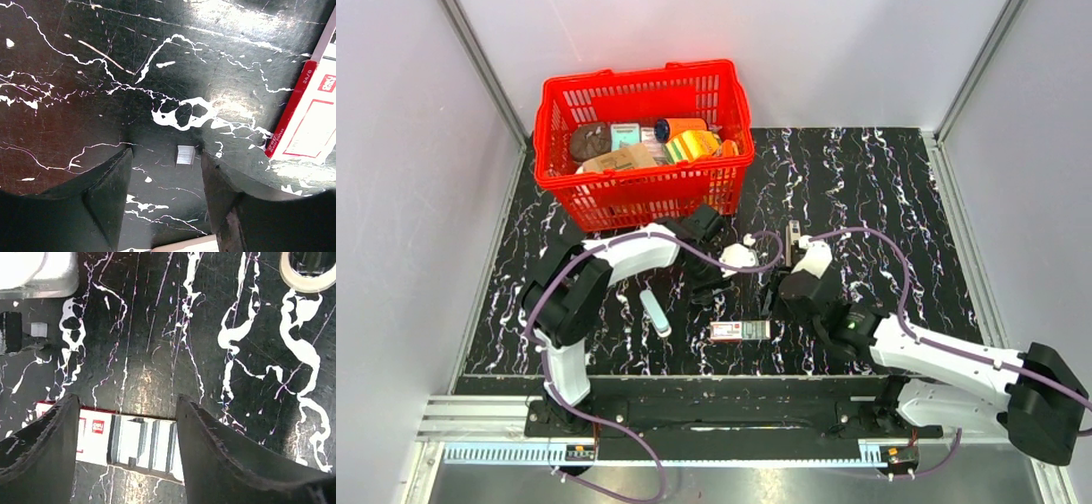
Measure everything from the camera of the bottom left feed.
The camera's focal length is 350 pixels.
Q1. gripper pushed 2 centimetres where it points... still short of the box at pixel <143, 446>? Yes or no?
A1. yes

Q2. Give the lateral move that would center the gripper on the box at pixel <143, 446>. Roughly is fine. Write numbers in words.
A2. right by one centimetre

